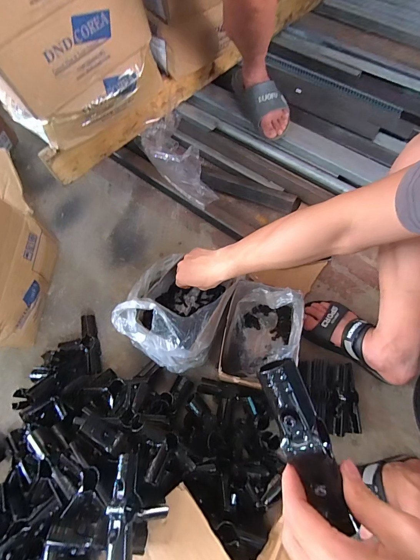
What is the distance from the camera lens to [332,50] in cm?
101.1

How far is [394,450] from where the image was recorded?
58.3 centimetres

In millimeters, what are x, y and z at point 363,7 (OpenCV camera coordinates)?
(642, -1141, 1252)

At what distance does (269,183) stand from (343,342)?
1.550ft

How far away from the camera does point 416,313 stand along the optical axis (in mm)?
522

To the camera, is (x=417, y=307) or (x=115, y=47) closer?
(x=417, y=307)

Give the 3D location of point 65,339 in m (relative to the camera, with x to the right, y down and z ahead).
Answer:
(-0.335, 0.137, 0.692)

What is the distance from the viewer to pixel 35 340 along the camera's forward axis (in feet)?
2.334

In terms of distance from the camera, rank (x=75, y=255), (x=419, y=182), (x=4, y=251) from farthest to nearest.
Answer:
(x=75, y=255) > (x=4, y=251) > (x=419, y=182)

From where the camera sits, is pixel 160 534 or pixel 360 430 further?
pixel 360 430

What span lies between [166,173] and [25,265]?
42.0cm

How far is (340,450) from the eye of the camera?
22.94 inches

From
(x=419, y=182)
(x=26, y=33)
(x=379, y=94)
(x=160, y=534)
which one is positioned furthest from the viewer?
(x=379, y=94)

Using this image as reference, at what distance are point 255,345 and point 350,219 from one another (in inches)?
14.78

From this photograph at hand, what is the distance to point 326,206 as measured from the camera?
15.49 inches

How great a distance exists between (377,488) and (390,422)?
0.490 ft

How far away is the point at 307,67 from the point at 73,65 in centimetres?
76.2

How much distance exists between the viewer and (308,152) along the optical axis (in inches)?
32.72

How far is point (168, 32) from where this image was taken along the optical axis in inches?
28.61

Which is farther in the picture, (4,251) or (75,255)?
(75,255)

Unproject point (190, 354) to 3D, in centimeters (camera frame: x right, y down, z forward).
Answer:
(-3.7, 14.2, 57.3)

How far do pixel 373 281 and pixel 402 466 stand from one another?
1.281ft

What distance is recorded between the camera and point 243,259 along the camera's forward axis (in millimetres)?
493
